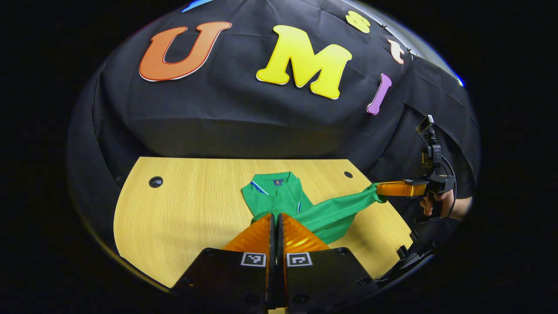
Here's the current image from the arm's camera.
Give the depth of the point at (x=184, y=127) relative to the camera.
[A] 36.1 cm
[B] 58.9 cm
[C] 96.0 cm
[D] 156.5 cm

A

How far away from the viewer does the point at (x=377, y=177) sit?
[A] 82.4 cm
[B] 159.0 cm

A

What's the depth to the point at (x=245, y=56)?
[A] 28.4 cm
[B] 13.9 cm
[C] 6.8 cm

A

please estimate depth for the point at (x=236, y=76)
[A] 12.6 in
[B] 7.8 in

A

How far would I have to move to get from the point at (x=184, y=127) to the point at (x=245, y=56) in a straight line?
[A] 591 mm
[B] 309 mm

B

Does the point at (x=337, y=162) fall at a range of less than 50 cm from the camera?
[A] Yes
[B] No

B

